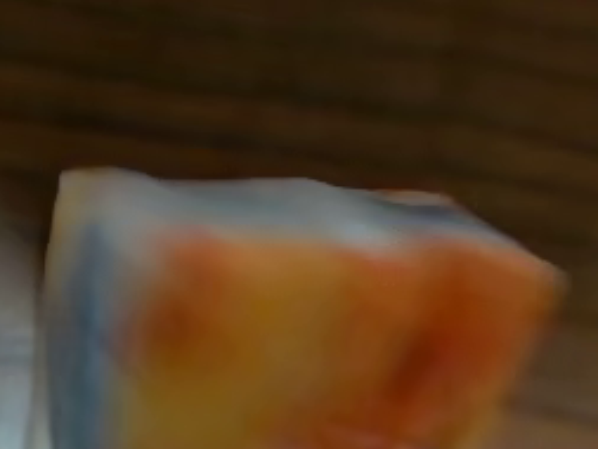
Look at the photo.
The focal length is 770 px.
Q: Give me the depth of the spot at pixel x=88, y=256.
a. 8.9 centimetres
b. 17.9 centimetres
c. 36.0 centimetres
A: a
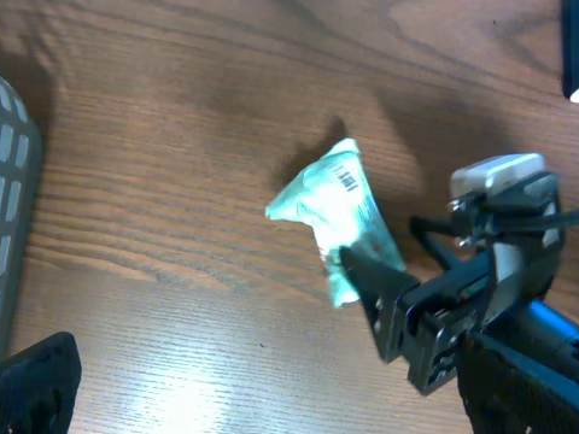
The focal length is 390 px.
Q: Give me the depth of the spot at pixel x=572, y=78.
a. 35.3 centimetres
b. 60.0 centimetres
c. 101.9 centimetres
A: a
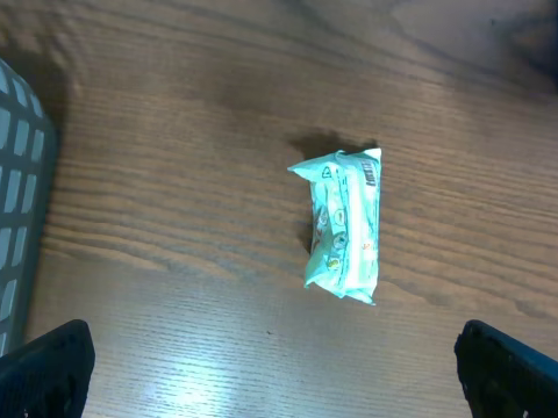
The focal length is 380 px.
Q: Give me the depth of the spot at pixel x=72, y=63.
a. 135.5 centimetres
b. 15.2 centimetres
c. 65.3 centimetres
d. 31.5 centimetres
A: d
